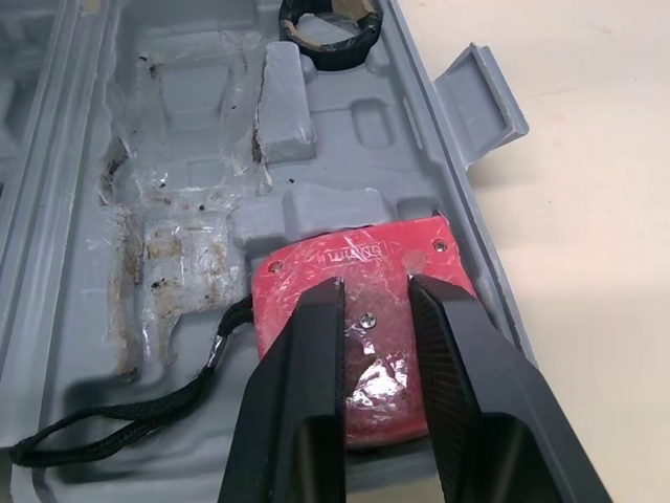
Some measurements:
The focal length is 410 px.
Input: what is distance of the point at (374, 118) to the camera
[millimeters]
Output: The camera is 154mm from the point at (374, 118).
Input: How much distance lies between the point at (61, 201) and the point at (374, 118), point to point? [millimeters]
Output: 110mm
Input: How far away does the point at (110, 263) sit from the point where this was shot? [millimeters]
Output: About 121mm from the camera.
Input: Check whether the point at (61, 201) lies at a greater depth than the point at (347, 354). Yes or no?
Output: yes
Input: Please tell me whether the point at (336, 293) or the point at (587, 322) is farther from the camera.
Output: The point at (587, 322), it's more distant.
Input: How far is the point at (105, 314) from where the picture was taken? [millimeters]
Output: 114mm, roughly.
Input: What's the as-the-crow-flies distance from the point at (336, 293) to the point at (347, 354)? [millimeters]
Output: Somewhere around 18mm.
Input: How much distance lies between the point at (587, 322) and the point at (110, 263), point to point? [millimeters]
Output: Estimated: 146mm.
